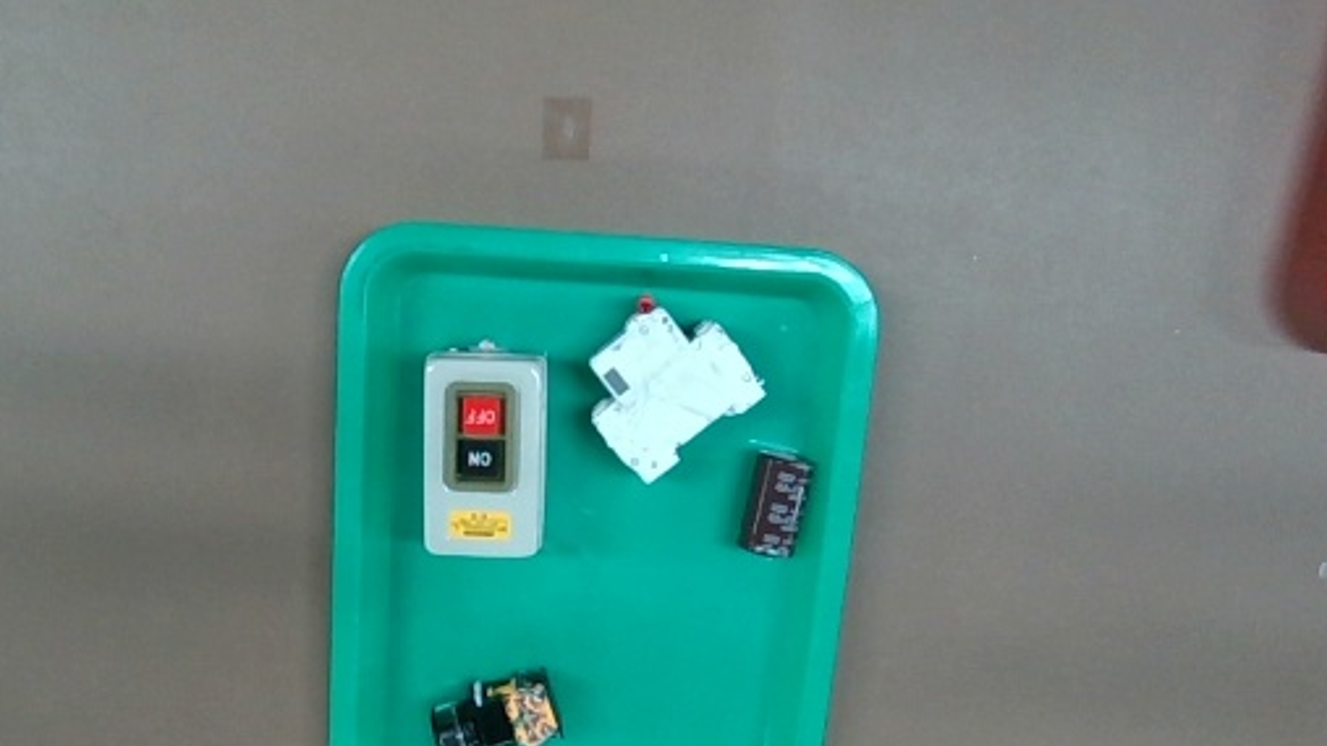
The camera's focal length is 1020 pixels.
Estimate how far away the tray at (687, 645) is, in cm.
51.2
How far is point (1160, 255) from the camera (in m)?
0.498
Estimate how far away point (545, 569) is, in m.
0.541
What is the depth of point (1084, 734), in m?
0.554
